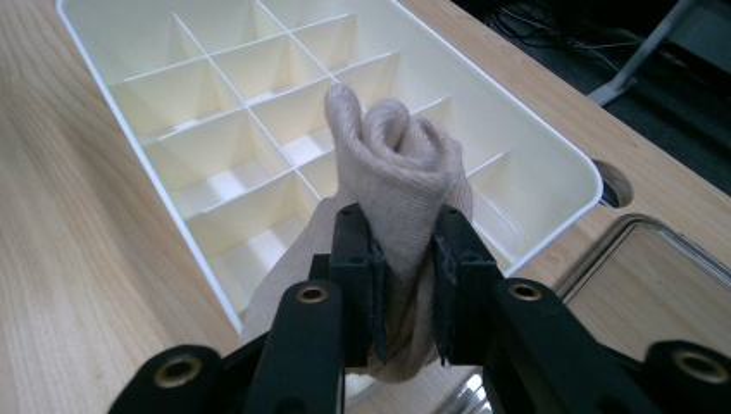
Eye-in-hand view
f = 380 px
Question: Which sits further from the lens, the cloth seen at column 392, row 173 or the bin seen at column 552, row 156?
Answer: The bin

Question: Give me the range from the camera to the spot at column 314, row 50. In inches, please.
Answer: Approx. 12.1 inches

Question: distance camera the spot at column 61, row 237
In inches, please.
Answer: Approx. 8.8 inches

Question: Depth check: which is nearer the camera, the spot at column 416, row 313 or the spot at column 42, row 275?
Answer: The spot at column 416, row 313

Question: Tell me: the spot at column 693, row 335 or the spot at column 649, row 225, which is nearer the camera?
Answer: The spot at column 693, row 335

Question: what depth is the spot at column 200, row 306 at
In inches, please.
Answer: Approx. 8.3 inches

